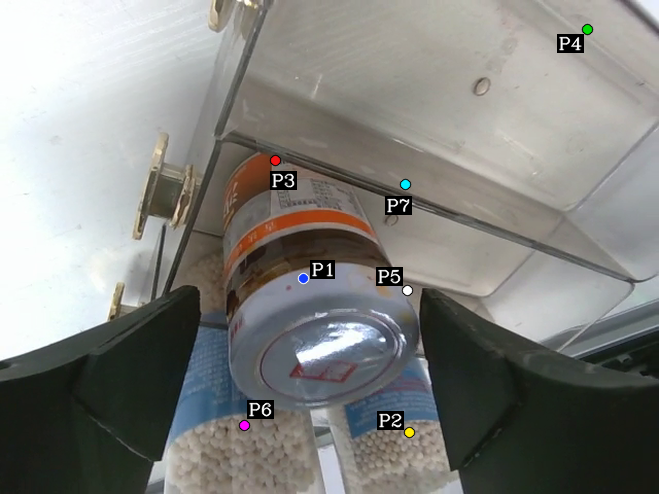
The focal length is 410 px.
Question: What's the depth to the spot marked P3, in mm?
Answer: 165 mm.

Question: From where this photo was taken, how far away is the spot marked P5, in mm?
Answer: 259 mm.

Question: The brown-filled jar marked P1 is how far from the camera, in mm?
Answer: 114 mm.

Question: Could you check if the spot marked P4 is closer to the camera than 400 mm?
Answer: Yep.

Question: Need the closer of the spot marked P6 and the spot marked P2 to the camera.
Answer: The spot marked P6.

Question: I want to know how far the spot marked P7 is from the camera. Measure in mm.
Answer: 149 mm.

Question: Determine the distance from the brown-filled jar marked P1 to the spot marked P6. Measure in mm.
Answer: 68 mm.

